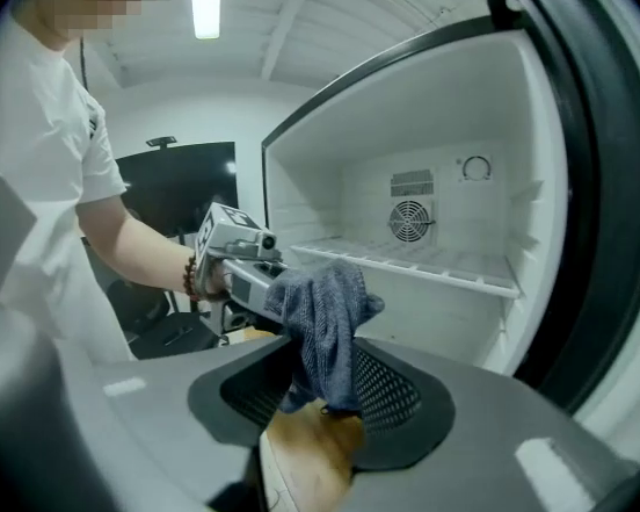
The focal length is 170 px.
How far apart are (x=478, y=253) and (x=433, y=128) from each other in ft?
0.69

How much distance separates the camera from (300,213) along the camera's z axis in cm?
36.7

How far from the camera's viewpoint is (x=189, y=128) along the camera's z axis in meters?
1.28

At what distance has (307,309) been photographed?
0.329ft

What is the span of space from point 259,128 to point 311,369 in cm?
216.1

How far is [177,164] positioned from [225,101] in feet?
3.19

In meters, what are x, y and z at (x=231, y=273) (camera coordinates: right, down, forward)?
(-0.088, 0.018, 0.164)

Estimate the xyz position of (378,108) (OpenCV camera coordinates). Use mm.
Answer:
(69, -174, 163)

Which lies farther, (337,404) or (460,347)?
(460,347)

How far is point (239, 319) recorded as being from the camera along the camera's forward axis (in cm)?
19.1

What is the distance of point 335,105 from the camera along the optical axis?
0.16 meters

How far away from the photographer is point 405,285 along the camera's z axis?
35.9cm

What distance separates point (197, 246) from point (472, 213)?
1.380 ft

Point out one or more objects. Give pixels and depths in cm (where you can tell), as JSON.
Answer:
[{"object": "wooden board", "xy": [304, 456]}, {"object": "white shelf", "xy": [413, 264], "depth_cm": 19.9}]

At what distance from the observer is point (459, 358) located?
0.887ft

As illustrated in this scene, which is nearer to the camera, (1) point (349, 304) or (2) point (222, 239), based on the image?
(1) point (349, 304)

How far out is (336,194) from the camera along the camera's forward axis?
1.378 ft

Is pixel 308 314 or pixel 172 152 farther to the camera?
pixel 172 152
